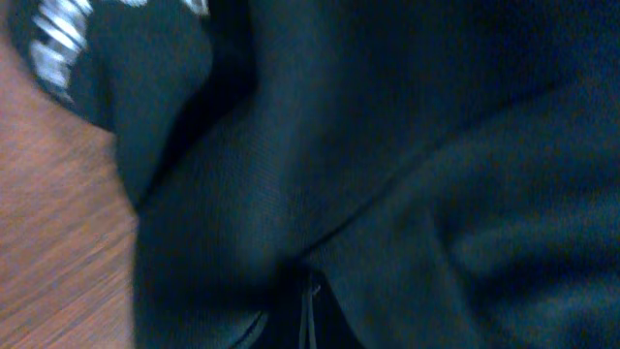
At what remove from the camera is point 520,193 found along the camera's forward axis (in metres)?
0.12

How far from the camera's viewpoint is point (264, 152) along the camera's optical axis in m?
0.10

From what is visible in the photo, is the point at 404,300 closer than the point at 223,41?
No

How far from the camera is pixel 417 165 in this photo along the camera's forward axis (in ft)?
0.38

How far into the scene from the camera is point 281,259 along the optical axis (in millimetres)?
112

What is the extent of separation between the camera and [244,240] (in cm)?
10.6

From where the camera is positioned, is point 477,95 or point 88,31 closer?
point 88,31

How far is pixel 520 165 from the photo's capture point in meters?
0.12

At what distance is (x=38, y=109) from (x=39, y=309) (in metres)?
0.07

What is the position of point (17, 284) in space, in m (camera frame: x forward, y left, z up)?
(0.106, 0.100, -0.037)

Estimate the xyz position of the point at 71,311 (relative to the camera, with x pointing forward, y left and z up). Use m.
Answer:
(0.109, 0.084, -0.048)

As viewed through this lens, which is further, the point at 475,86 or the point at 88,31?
the point at 475,86

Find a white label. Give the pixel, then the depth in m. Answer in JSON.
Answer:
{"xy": [53, 39], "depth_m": 0.090}

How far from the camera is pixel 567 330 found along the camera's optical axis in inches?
5.13

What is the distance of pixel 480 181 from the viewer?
12.0 centimetres

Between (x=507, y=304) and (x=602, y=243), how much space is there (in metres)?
0.04

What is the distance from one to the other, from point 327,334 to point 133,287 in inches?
3.27

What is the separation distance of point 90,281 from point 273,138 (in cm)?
8.1

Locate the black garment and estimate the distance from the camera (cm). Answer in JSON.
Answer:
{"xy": [388, 145], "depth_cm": 11.3}
